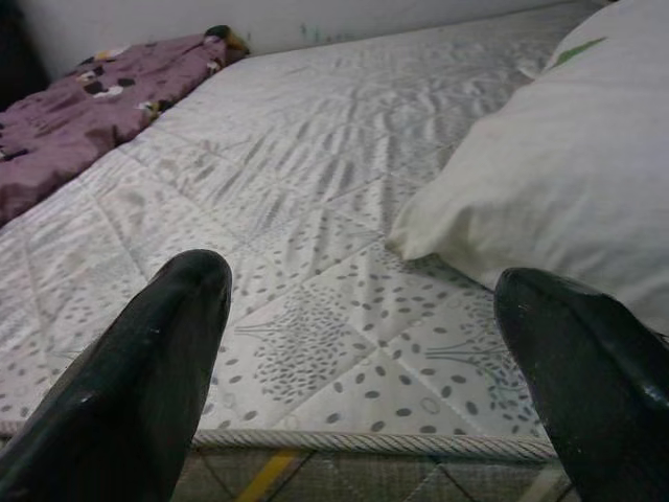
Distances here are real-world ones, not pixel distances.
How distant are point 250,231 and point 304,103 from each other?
1.509 feet

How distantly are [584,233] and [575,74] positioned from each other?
4.39 inches

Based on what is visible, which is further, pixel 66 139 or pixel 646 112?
pixel 66 139

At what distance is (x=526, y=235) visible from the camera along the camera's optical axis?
0.840 feet

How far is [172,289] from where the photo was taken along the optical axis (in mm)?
77

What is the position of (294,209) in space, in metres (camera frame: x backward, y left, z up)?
(-0.476, 0.047, 0.046)

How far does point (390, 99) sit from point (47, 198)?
0.580 m

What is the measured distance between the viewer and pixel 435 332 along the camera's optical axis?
29.2 cm

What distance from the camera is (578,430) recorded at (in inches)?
2.87

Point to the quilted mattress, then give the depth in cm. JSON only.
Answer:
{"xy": [314, 208], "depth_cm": 46.8}

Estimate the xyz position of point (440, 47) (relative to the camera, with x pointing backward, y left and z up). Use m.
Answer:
(-1.020, -0.253, 0.491)

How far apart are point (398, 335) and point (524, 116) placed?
16.6cm

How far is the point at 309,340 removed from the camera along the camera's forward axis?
1.006 feet

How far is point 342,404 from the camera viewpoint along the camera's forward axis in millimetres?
259

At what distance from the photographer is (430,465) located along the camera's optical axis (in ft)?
0.747

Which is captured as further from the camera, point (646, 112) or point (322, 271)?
point (322, 271)

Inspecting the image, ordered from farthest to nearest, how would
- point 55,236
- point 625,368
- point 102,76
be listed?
1. point 102,76
2. point 55,236
3. point 625,368

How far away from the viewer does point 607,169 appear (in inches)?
8.70
